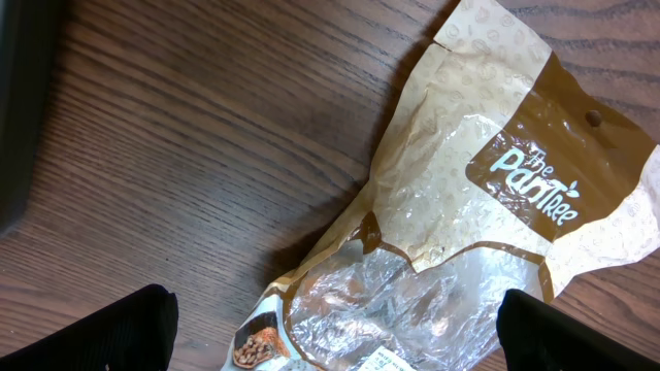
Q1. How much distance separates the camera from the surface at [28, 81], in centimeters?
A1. The depth is 13.3 centimeters.

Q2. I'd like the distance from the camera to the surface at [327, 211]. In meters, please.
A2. About 0.183 meters.

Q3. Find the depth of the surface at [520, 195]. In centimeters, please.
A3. About 14.5 centimeters from the camera.

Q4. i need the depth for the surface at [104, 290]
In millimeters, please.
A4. About 206 millimeters.

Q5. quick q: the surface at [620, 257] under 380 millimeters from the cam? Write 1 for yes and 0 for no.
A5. 1

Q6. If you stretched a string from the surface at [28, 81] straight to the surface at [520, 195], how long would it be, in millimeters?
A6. roughly 209 millimeters

